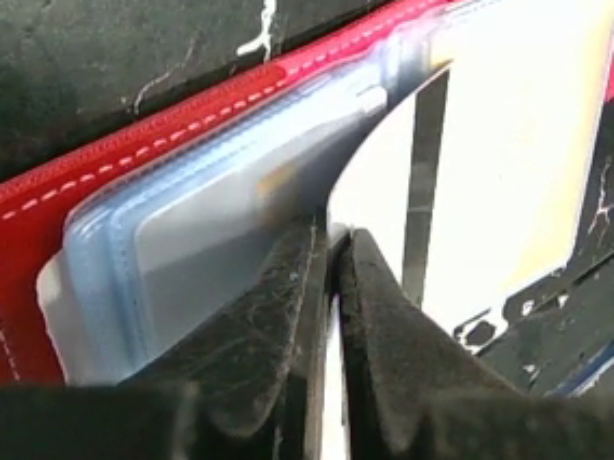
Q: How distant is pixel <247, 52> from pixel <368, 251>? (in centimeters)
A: Just about 3.7 cm.
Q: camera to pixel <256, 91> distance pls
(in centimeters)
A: Around 13.6 cm.
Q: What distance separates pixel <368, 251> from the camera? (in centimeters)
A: I'd estimate 12.9 cm.
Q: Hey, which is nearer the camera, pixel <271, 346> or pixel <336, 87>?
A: Pretty sure it's pixel <271, 346>.
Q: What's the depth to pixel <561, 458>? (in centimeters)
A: It's 3.3 cm away.
